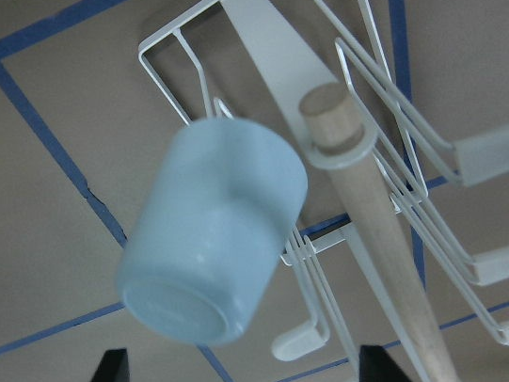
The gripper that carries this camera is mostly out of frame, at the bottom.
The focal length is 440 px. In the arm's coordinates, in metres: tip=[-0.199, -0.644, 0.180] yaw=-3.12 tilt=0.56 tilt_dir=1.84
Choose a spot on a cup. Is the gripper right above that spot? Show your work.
Cup: pixel (217, 220)
Going straight down, the gripper lands at: (186, 136)
Gap right in the picture ~ -0.007 m, ignoring height (the point only appears right of the landing spot because of the viewpoint)
Gap up in the picture ~ 0.059 m, ignoring height (the point only appears below the landing spot because of the viewpoint)
Picture right, in the arm's axes = (cos(yaw), sin(yaw)) = (cos(-3.12), sin(-3.12)) = (-1.000, -0.022)
Picture up, in the arm's axes = (-sin(yaw), cos(yaw)) = (0.022, -1.000)
Move = gap right * picture right + gap up * picture up = -0.007 * (-1.000, -0.022) + 0.059 * (0.022, -1.000) = (0.008, -0.059) m
New position = tip + move = (-0.199, -0.644) + (0.008, -0.059) = (-0.191, -0.703) m
Length of the move = sqrt(0.008**2 + (-0.059)**2) = 0.060 m
Lined up (within 0.02 m)? 0.060 >= 0.02, so no
